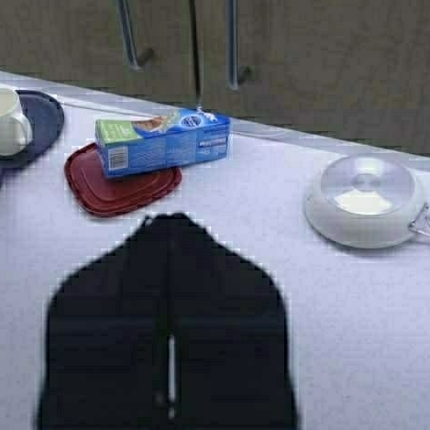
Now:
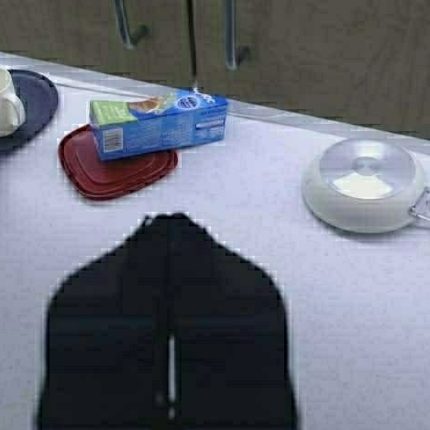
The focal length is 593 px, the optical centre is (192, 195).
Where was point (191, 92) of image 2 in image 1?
[194, 111]
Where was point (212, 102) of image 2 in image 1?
[215, 120]
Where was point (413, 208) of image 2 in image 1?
[412, 223]
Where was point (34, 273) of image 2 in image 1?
[40, 288]
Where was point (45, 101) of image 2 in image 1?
[52, 122]
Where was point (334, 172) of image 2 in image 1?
[334, 188]
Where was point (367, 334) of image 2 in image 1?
[368, 347]
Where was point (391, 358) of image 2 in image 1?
[391, 370]
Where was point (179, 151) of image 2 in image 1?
[183, 169]
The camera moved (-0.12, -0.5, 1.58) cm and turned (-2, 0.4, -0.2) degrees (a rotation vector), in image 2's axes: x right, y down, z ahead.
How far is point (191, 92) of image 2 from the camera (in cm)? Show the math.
Same point in image 1: (194, 111)
Lens distortion: small
Without the rotation = (194, 111) rotated by (2, -0.4, 0.2) degrees = (190, 90)
Disparity in y = 90 − 92 = -2 px, too small to triangulate
Estimated depth ≈ 82.4 cm
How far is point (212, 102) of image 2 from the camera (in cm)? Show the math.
Same point in image 1: (215, 120)
Lens distortion: small
Without the rotation = (215, 120) rotated by (2, -0.4, 0.2) degrees = (211, 99)
Disparity in y = 99 − 102 = -3 px, too small to triangulate
Estimated depth ≈ 79.2 cm
